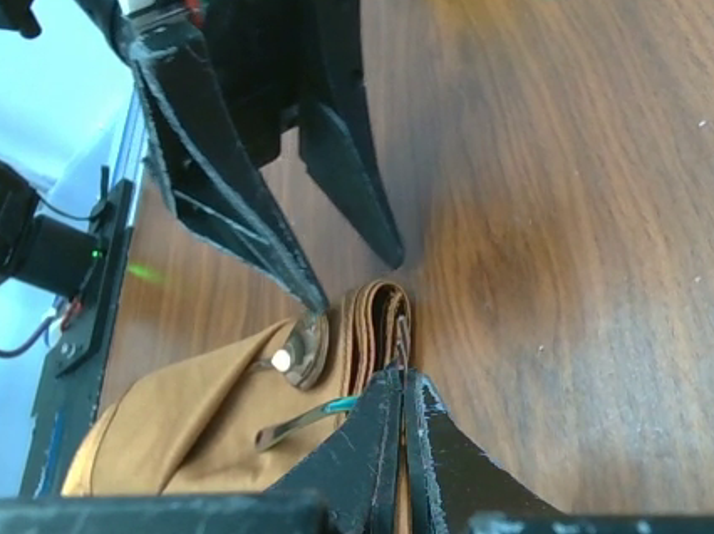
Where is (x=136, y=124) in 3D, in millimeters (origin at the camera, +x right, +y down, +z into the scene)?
(-241, -156, 755)

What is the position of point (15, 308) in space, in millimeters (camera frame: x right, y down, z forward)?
(-407, 51, 818)

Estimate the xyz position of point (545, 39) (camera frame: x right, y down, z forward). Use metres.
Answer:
(0.085, -0.103, 0.298)

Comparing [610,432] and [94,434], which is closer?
[610,432]

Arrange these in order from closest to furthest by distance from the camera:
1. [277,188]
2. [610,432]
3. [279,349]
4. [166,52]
[610,432] → [166,52] → [279,349] → [277,188]

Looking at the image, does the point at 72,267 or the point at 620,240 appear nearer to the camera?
the point at 620,240

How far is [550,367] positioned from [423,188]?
12.6 cm

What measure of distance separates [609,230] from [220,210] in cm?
15.2

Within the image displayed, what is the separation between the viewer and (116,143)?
2.536 feet

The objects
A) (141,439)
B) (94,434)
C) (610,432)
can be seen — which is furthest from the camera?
(94,434)

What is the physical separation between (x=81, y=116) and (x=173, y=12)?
695mm

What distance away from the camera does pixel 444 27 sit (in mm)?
365

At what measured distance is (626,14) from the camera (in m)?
0.266

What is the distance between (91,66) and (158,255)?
1.185 feet

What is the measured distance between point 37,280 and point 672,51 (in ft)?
1.747

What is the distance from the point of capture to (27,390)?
2.145 feet

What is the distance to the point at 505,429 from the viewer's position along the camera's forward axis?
0.745ft

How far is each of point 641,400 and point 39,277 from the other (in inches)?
20.98

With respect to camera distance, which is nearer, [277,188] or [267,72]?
[267,72]

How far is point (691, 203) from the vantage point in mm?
209

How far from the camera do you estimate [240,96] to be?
0.270m

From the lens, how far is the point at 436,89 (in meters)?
0.346

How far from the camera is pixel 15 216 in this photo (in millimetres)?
564
